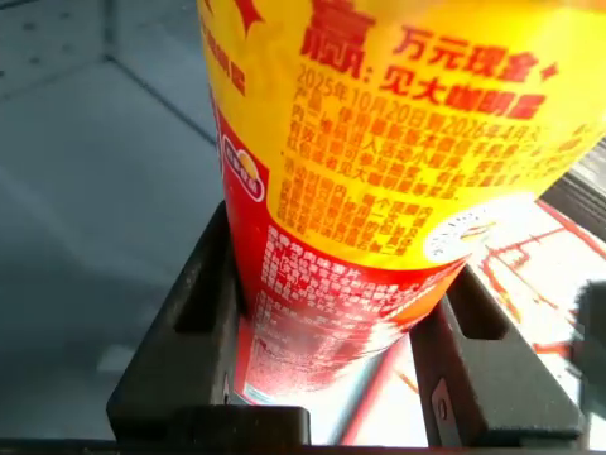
Is it the point at (x=126, y=190) or the point at (x=82, y=422) that's closer to the camera?
1: the point at (x=82, y=422)
2: the point at (x=126, y=190)
1
dist the point at (x=126, y=190) to the point at (x=153, y=192)?
0.016 m
What's the z-distance of the point at (x=86, y=422) from the camera?
1: 0.181 m
2: 0.120 m
3: 0.275 m
1
Distance of the point at (x=38, y=351) from the lens?
1: 0.384 m
2: 0.188 m
2
Quick check: how far is the point at (x=82, y=422) from the point at (x=38, y=351)?
1: 0.058 m
2: 0.087 m
3: 0.039 m
4: 0.130 m
3
